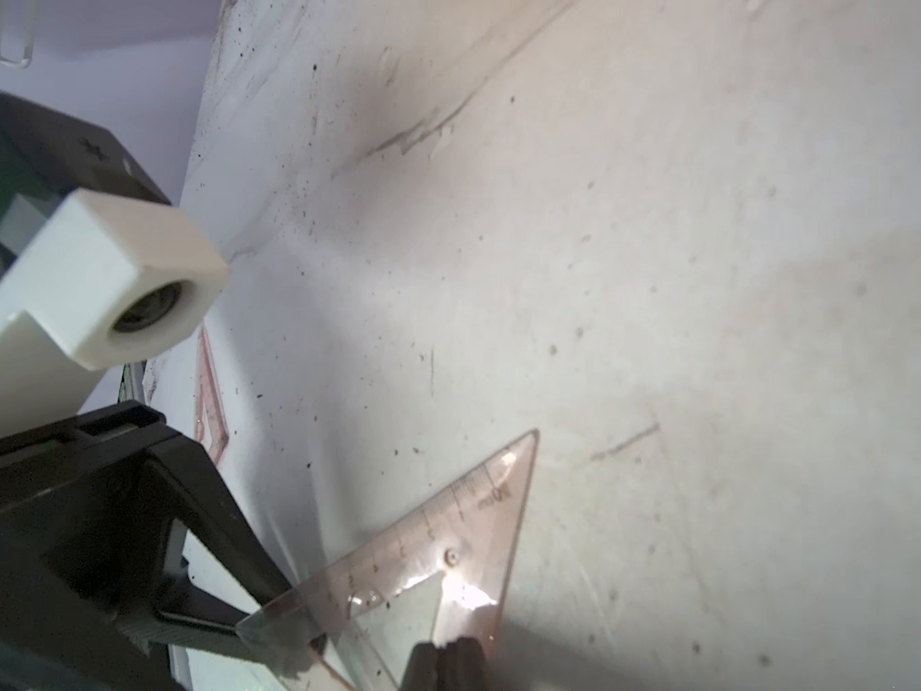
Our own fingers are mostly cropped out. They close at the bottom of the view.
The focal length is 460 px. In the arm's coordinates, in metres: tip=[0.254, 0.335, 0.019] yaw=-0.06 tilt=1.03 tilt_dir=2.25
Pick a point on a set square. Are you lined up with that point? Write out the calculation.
Set square: at (475, 541)
Spot straight below the gripper: (445, 665)
Error right in the image ≈ 0.003 m
Error up in the image ≈ 0.023 m
Image right, in the arm's axes = (cos(yaw), sin(yaw)) = (cos(-0.06), sin(-0.06)) = (0.998, -0.060)
Image up, in the arm's axes = (-sin(yaw), cos(yaw)) = (0.060, 0.998)
Move = error right · image right + error up · image up = 0.003 · (0.998, -0.060) + 0.023 · (0.060, 0.998) = (0.004, 0.023) m
Target = tip + move = (0.254, 0.335) + (0.004, 0.023) = (0.258, 0.358) m
Length of the move = √(0.004² + 0.023²) = 0.023 m
Lined up (within 0.02 m)? 0.023 ≥ 0.02, so no
